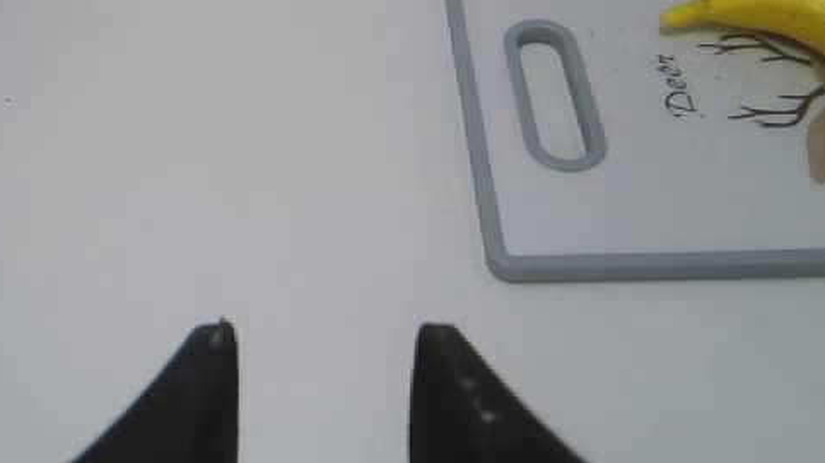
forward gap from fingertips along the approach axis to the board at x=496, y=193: 27.9 cm
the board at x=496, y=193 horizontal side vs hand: Right
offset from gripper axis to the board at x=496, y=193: 8.8 cm right; 8.3 cm down
